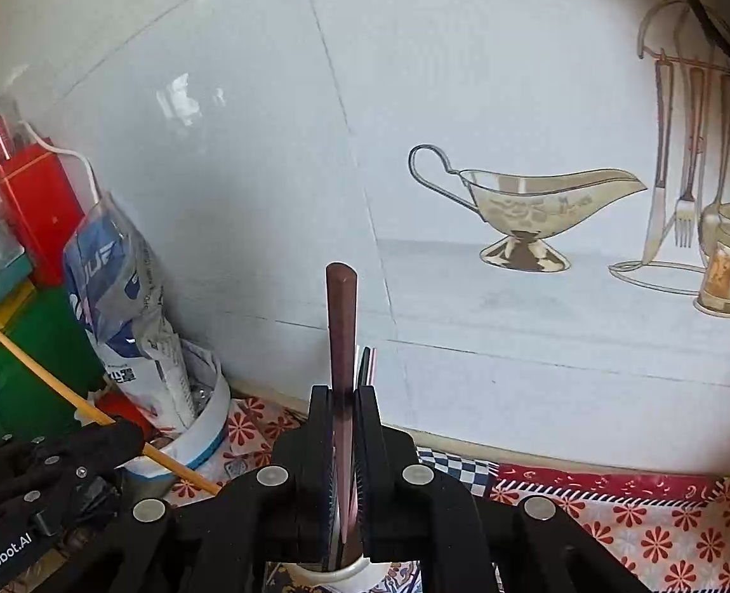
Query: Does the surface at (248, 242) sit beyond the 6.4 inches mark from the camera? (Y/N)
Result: Y
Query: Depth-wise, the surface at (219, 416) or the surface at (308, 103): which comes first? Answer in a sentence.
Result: Looking at the surface at (219, 416) and the surface at (308, 103), what sits nearer the lens is the surface at (308, 103).
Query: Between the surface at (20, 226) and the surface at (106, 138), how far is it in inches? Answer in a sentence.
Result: Measured point to point, the surface at (106, 138) and the surface at (20, 226) are 7.7 inches apart.
